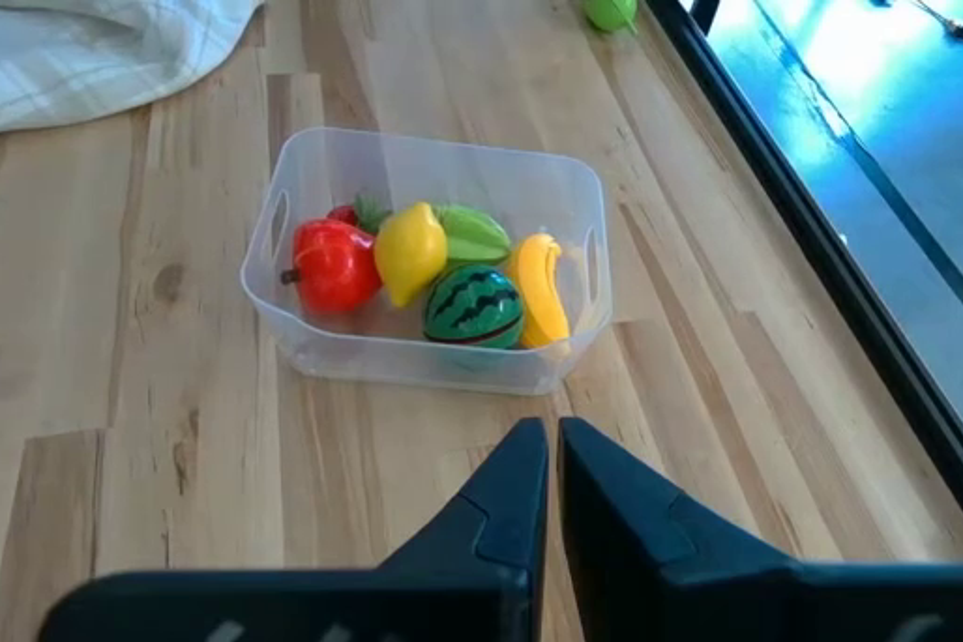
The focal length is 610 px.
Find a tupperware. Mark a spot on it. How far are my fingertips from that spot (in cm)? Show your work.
Where the fingertips would meet: at (560, 442), depth ≈ 10.9 cm
Tupperware: at (435, 264), depth ≈ 37.2 cm
Ahead = object depth − fingertip depth = 37.2 − 10.9 = 26.3 cm
Right of the fingertips ≈ -5.1 cm
Down from the fingertips ≈ -6.3 cm
Total distance = √(ahead² + right² + down²) = √(26.3² + (-5.1)² + (-6.3)²) = 27.5 cm
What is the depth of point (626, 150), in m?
0.546
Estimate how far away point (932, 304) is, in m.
1.985
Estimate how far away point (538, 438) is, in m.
0.097
